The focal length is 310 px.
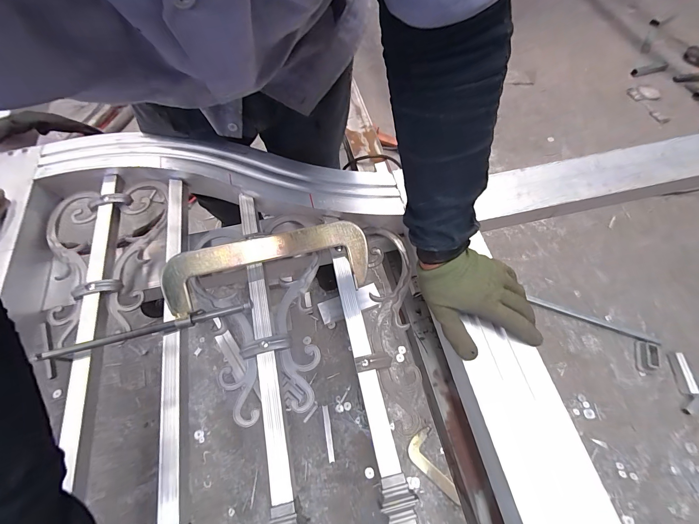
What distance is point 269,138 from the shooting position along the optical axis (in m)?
0.630

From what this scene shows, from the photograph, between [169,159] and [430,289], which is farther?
[169,159]

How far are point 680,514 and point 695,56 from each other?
6.810 feet

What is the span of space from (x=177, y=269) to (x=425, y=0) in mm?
454

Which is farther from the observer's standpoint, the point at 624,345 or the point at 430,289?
the point at 624,345

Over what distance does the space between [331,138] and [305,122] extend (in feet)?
0.200

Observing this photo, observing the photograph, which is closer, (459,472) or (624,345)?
(459,472)

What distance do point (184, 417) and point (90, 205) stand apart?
0.438m

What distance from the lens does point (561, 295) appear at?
109.3 centimetres

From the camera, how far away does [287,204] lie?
1.857 feet

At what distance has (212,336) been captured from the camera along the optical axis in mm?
1057

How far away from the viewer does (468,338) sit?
1.349 ft

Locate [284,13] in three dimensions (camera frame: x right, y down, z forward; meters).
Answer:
(-0.053, -0.201, 0.254)

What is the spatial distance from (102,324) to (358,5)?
2.008 feet

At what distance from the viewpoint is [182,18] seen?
0.196m

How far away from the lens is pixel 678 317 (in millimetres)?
1035

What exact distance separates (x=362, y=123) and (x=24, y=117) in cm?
75.7

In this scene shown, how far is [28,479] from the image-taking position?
9.06 inches

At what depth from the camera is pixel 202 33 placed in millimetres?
213

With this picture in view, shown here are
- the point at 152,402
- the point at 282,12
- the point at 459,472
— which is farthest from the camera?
the point at 152,402

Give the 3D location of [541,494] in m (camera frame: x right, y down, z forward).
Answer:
(0.214, 0.260, 0.350)

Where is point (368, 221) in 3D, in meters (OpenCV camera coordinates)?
(0.033, -0.073, 0.555)

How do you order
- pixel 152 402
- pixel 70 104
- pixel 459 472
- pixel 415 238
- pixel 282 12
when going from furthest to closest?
pixel 70 104 → pixel 152 402 → pixel 459 472 → pixel 415 238 → pixel 282 12
